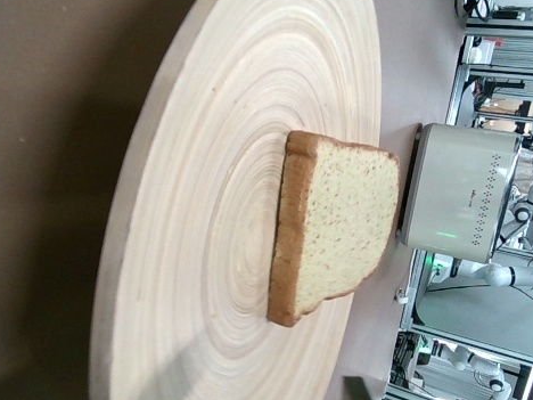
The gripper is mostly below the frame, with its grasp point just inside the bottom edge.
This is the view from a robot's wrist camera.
* **fingertip distance (the round beige plate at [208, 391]):** 0.063 m
* **gripper-frame in-plane gripper move to the bread slice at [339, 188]:** 0.055 m right / 0.075 m up
* **tool tip to the bread slice along axis:** 0.115 m
